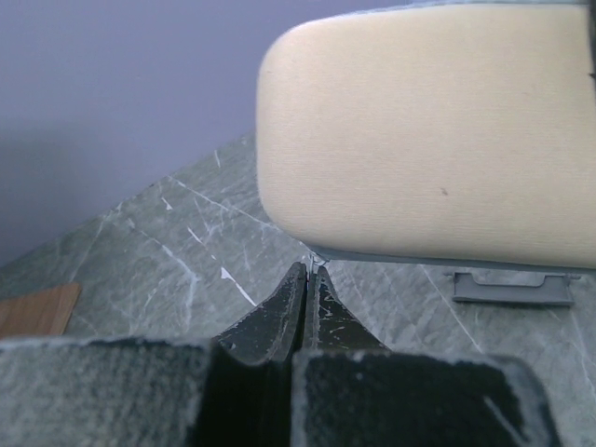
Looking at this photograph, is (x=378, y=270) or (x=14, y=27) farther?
(x=14, y=27)

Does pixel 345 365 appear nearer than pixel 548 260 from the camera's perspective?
Yes

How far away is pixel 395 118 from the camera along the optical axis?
0.342ft

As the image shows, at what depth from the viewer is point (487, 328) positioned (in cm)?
35.1

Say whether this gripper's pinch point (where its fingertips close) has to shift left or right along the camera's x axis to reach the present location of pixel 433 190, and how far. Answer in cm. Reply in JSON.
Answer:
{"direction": "right", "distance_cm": 3.0}

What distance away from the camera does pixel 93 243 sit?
0.609 m

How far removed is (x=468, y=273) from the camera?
1.299 ft

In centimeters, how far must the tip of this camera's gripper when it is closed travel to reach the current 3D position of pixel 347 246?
3.6

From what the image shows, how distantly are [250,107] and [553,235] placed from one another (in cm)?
69.3

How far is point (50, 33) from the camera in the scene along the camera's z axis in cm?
53.8

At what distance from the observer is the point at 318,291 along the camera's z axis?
0.367ft

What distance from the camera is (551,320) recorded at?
1.112ft

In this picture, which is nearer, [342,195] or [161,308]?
[342,195]

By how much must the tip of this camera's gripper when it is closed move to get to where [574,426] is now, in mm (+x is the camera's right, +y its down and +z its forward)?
(197, 131, 127)

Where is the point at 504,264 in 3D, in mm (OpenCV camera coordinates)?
(59, 12, 110)

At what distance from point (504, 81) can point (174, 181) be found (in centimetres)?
64.1

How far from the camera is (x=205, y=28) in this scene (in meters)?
0.636

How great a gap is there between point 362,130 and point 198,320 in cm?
38.6

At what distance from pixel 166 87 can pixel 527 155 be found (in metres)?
0.639

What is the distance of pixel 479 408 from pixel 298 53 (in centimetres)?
10.5

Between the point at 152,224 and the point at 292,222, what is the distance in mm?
530

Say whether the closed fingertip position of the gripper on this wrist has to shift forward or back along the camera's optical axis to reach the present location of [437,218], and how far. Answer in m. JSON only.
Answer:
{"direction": "back", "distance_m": 0.046}

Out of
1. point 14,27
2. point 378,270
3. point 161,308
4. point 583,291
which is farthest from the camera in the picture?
point 14,27

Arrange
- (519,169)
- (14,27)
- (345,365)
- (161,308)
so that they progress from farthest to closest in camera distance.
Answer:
(14,27), (161,308), (519,169), (345,365)

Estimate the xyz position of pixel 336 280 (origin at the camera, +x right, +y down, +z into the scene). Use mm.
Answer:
(43, 63, 438)

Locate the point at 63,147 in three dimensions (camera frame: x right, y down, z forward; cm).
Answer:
(-33.7, -11.0, 60.4)

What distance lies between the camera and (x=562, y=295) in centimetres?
34.6
